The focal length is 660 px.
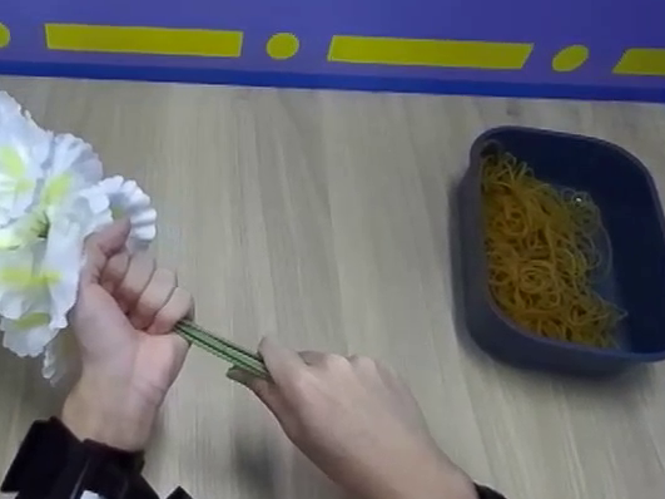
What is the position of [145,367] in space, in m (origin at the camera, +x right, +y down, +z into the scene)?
(-0.114, 0.074, 0.399)

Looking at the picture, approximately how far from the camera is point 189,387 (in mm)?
559

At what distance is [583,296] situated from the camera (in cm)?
69.9

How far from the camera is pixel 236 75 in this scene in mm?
771

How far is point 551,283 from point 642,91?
12.96 inches

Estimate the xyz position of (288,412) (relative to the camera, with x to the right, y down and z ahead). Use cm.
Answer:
(-2.8, 10.6, 43.4)

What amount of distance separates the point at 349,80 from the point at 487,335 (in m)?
0.331

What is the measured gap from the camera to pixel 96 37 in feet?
2.317

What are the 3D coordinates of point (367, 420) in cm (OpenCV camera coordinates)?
(1.9, 10.4, 41.9)

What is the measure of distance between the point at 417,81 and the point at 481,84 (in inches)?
2.85

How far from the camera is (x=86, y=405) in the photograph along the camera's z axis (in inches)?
15.12

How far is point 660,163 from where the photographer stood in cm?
84.6

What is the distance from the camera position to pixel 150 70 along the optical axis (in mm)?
751

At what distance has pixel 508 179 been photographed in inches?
29.19

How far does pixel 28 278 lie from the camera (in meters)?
0.399
